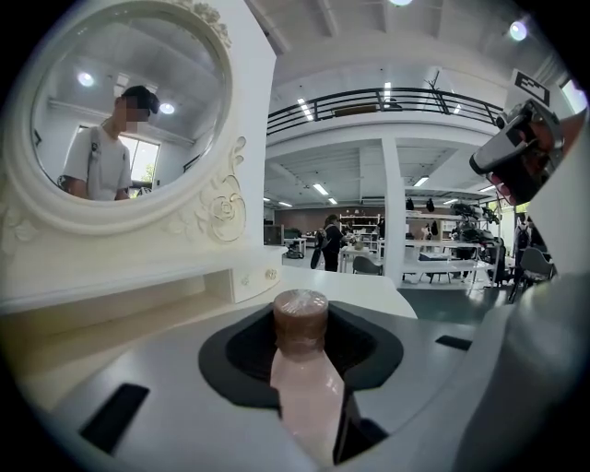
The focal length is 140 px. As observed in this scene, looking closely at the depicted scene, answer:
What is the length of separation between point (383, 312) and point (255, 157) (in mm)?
559

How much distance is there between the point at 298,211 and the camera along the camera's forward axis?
188.83 inches

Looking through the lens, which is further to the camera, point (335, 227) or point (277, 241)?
point (277, 241)

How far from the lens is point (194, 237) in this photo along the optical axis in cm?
25.8

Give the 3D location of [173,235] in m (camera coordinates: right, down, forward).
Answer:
(-0.233, 0.001, 0.215)

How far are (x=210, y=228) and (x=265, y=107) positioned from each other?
0.593 meters

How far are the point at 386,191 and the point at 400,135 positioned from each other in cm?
96.0

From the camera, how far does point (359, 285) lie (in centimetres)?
32.5

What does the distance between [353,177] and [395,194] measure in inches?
92.21

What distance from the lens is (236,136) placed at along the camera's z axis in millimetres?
325

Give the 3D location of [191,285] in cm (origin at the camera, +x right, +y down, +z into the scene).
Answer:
(-22.3, 10.7, 24.5)

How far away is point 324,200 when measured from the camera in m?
4.426

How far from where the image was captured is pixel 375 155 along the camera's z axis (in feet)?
8.211

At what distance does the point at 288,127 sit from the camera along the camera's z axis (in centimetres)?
248.3

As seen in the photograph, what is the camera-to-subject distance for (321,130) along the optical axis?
2.020m

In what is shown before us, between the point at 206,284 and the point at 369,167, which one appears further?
the point at 369,167

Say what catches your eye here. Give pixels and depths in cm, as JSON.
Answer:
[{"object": "small container", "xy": [300, 324], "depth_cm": 7.4}]

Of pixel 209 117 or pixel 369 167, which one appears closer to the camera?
pixel 209 117
